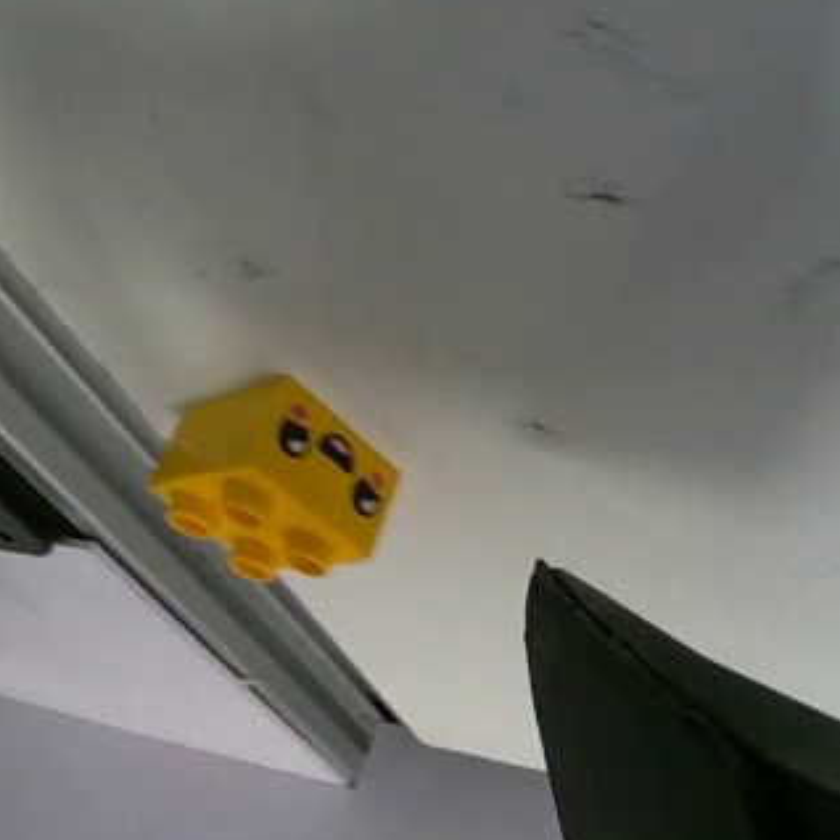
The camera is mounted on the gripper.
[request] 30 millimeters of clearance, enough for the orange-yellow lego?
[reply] no
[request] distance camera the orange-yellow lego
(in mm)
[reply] 176 millimeters
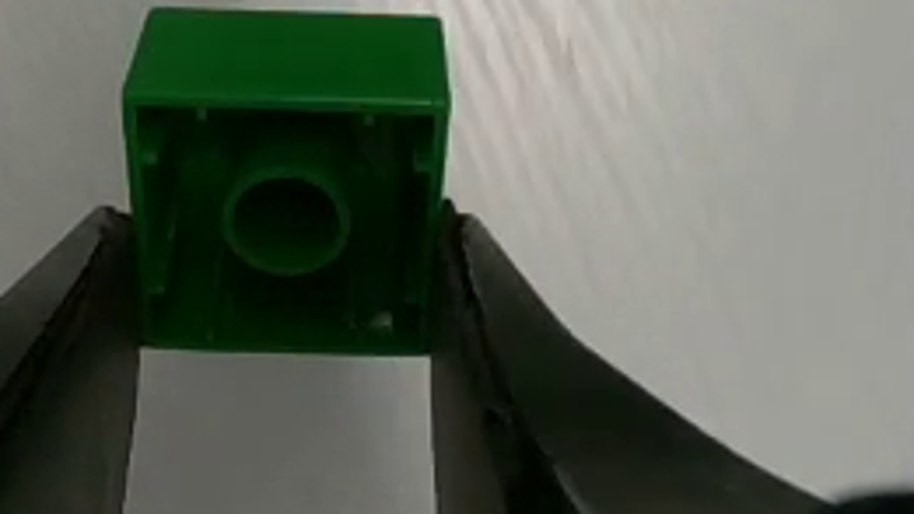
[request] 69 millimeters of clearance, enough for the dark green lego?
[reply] yes
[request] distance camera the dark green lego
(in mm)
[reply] 144 millimeters
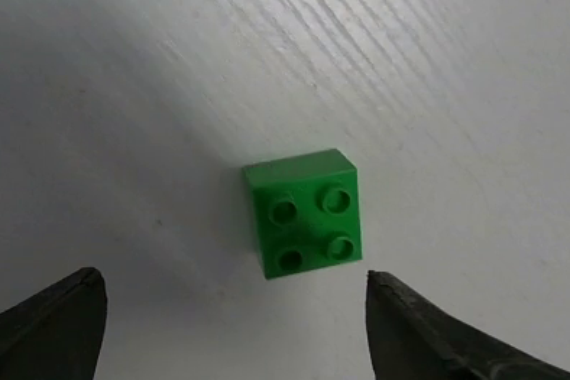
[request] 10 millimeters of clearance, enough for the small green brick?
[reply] no
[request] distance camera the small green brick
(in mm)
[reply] 166 millimeters
